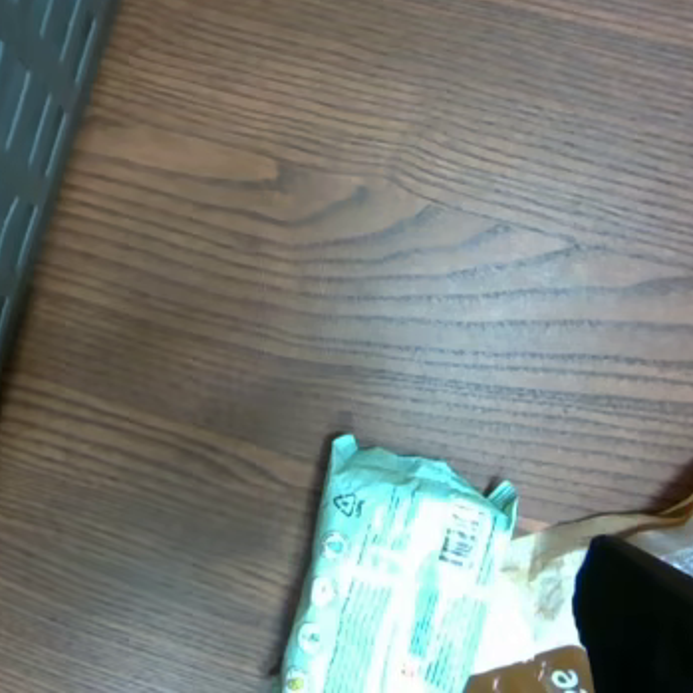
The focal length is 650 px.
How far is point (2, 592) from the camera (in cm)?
29.4
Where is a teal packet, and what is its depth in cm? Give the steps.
Position in the image: (412, 535)
Edge pixels: (311, 561), (488, 601)
Span in pixels = √((488 - 311)² + (601 - 561)²) = 181 px
Physical span ≈ 7.1 cm
Depth = focal length · physical span / span in pixels = 650 · 7.1 / 181 = 25.5 cm
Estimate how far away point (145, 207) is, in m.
0.285
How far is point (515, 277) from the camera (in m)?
0.275
